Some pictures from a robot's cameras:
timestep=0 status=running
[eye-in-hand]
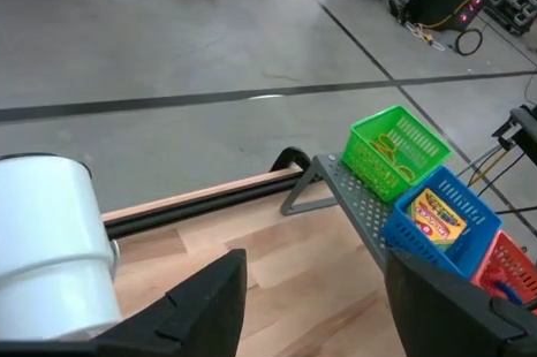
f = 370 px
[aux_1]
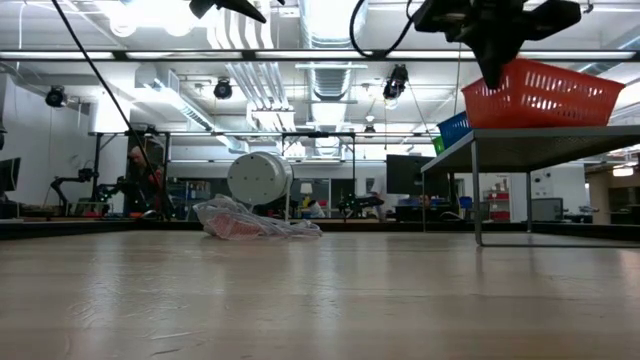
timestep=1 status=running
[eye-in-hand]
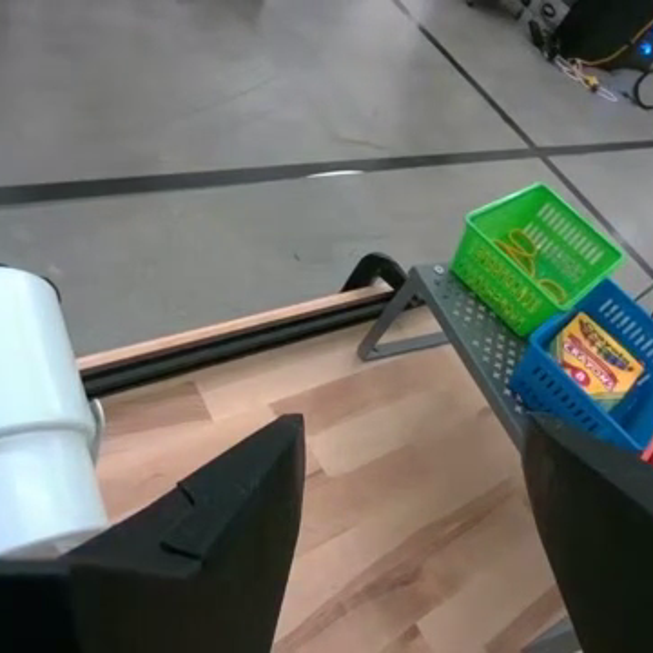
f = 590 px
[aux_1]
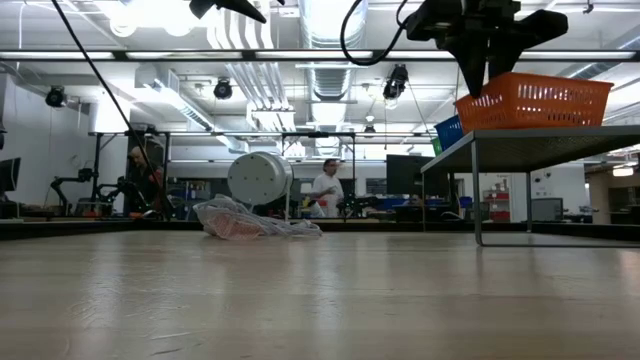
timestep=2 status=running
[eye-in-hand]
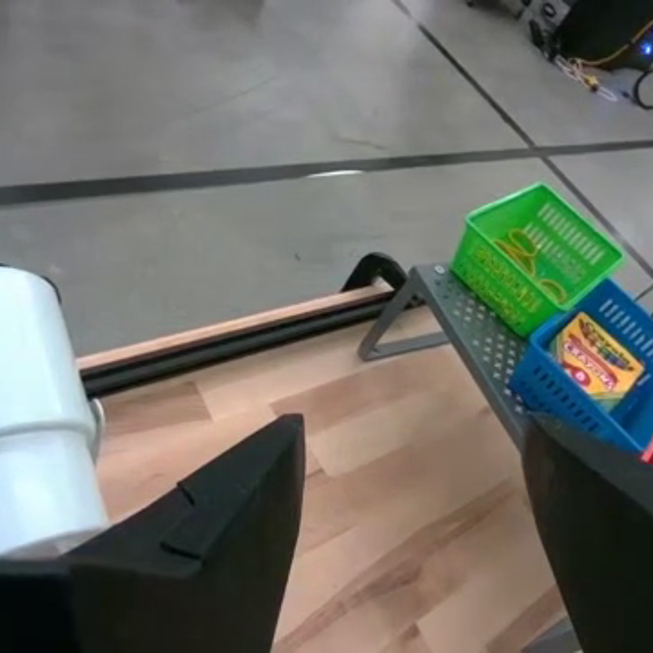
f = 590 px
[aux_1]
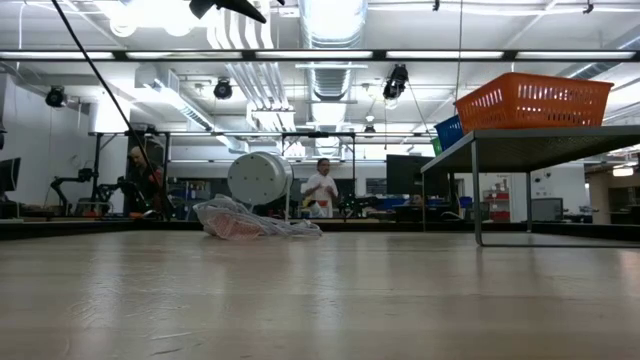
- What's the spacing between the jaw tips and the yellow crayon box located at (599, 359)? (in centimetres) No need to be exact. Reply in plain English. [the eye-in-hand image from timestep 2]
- The yellow crayon box located at (599, 359) lies roughly 41 centimeters from the fingertips.
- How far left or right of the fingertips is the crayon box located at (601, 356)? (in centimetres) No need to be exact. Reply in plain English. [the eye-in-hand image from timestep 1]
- For the fingers to line up with the crayon box located at (601, 356), the hand should shift 18 centimeters to the right.
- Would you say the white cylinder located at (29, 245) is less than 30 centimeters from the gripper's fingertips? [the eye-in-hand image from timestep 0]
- yes
